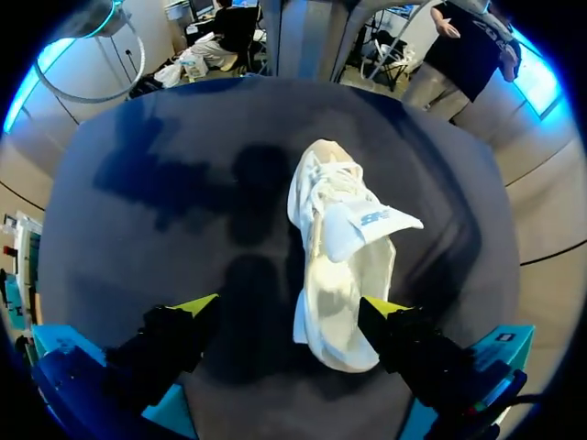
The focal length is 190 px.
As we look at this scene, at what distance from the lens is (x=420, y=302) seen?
25.3 cm

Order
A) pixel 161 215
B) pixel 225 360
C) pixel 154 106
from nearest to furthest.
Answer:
1. pixel 225 360
2. pixel 161 215
3. pixel 154 106

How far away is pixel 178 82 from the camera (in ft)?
4.634

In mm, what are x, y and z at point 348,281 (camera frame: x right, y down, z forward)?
(70, 70, 223)

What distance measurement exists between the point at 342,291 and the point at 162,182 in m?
0.323

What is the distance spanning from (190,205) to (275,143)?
17.3 centimetres

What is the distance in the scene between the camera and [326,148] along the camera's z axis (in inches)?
9.19

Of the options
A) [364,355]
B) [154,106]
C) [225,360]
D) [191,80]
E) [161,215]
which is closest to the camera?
[364,355]

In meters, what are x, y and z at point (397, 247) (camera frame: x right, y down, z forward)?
(0.169, 0.037, 0.275)

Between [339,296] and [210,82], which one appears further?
[210,82]

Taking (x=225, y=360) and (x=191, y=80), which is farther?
(x=191, y=80)

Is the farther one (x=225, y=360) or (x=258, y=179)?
(x=258, y=179)

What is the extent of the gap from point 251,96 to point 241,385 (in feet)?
1.713

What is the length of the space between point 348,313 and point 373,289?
0.140 feet

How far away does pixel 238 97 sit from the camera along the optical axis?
1.108ft

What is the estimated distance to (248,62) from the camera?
138.8cm

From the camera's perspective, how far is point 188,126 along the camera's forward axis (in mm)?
308

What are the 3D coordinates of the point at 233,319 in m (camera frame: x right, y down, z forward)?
(-0.078, 0.127, 0.230)

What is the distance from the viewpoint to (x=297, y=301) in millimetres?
244

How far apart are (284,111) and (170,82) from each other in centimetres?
206.7

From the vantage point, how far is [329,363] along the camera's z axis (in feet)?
0.460

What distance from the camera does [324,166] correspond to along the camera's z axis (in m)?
0.206

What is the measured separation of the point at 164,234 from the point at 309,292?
0.763 ft
